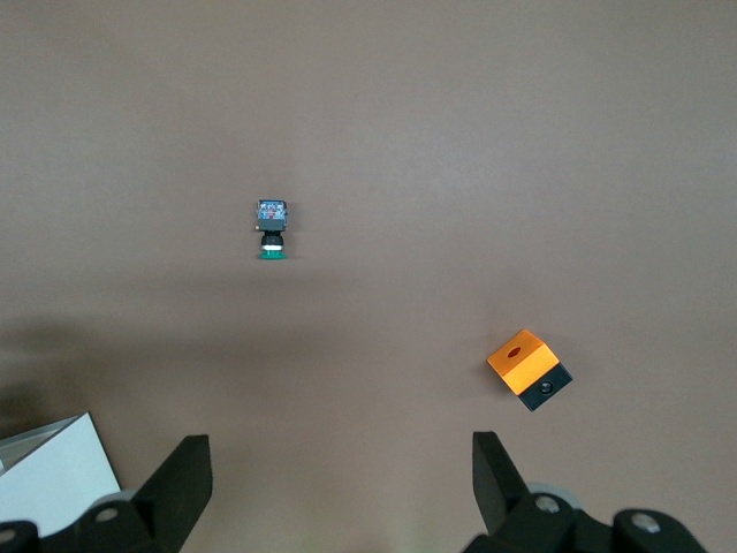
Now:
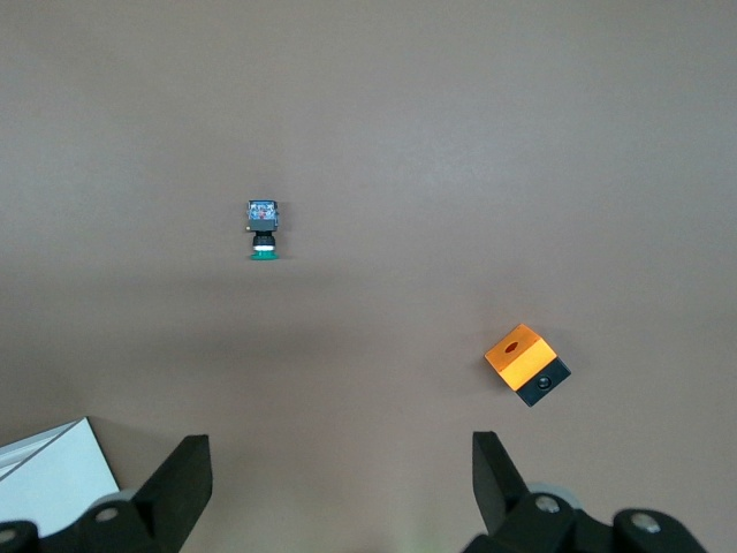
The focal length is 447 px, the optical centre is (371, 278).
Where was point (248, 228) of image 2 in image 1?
[257, 228]
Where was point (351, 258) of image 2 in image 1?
[358, 260]
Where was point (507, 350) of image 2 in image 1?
[510, 355]
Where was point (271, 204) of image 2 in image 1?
[280, 204]
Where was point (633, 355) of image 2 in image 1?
[634, 362]
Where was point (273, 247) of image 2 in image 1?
[281, 246]
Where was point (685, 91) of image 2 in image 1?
[689, 105]
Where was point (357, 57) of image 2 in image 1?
[370, 61]
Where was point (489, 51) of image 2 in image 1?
[500, 59]
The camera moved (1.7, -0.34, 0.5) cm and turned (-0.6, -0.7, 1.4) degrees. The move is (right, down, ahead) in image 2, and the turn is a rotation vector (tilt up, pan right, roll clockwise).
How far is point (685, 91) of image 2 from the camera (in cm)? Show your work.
Match in image 1: (689, 105)
Lens distortion: small
Corrected for the turn = (689, 105) rotated by (0.6, 0.7, -1.4) degrees = (694, 90)
Parallax in x = 694 − 685 = 9 px, too small to triangulate
Estimated depth ≈ 58.9 cm
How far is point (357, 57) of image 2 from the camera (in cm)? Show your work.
Match in image 1: (370, 61)
Lens distortion: small
Corrected for the turn = (370, 61) rotated by (0.6, 0.7, -1.4) degrees = (370, 55)
Parallax in x = 370 − 357 = 13 px
Pixels from centre = 370 − 371 = -1 px
Depth = (focal length × move right − pixels from centre × move ahead) ÷ parallax = (447 × 1.7 − (-1) × 0.5) ÷ 13 = (759.9 − (-0.5)) ÷ 13 = 760.4 ÷ 13 = 58.5 cm
